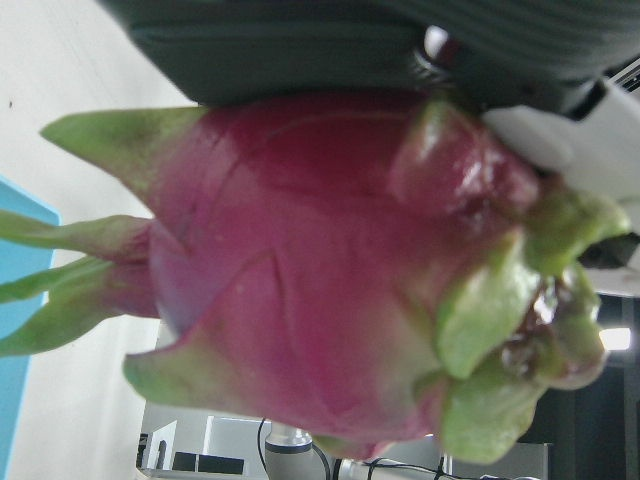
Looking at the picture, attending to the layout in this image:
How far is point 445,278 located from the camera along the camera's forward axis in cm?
8.8

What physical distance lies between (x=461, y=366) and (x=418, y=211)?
0.102ft

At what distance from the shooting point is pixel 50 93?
1.805ft

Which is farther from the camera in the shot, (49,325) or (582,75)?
(49,325)

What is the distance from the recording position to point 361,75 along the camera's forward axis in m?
0.089

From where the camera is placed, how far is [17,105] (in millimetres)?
492

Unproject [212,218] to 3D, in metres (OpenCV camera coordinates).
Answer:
(-0.024, -0.004, 0.101)

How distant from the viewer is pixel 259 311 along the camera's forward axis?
0.097 m

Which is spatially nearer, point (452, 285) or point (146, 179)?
point (452, 285)

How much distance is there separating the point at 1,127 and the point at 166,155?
474mm

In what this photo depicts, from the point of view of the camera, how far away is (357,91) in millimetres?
93

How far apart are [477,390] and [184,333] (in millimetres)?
69

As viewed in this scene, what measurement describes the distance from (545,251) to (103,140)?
0.346 feet

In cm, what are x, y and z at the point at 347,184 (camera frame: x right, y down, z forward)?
(0.5, -1.0, 8.9)

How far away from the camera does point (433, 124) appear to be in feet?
0.283

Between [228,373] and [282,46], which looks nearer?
[282,46]

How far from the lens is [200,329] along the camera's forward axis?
104 mm
